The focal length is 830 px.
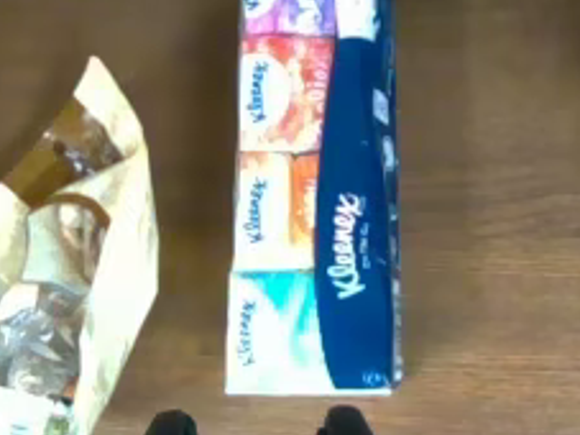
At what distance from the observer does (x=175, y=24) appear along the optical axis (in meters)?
0.465

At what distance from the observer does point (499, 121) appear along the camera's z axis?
0.415 meters

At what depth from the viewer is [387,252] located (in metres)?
0.369

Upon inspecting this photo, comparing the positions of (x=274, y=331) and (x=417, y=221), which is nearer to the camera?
(x=274, y=331)

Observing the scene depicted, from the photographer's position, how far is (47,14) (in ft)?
1.589

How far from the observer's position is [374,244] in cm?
36.5

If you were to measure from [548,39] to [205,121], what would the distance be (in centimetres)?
18.5

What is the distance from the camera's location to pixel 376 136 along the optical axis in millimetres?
374

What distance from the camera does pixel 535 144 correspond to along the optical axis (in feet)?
1.345

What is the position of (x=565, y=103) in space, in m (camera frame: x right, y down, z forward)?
(0.138, -0.057, 0.410)

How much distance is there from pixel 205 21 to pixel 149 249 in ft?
0.451

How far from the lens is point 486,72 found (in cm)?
42.1

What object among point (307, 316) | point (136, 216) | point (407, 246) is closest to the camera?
point (307, 316)

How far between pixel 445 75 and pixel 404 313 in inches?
4.86

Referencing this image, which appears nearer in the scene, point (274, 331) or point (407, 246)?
point (274, 331)

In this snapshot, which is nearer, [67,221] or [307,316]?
[307,316]

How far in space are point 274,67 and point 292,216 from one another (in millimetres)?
70

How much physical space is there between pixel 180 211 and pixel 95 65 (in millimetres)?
96

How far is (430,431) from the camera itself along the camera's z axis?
0.400m

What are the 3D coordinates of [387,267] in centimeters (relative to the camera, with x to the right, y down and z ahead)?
(4.3, 2.1, 36.7)

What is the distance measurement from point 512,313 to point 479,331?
0.018 m

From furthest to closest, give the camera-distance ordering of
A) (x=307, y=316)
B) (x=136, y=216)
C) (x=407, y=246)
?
(x=407, y=246), (x=136, y=216), (x=307, y=316)

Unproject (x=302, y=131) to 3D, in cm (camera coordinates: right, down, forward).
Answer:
(0.6, -3.9, 37.5)
